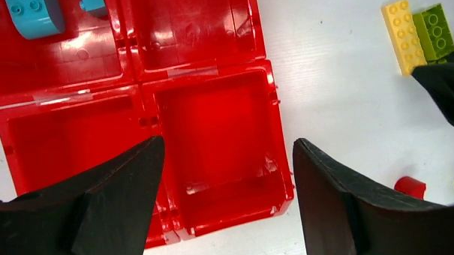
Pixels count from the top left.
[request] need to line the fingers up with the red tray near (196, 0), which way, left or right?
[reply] Left.
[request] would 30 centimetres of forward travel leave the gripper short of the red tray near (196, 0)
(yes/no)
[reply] No.
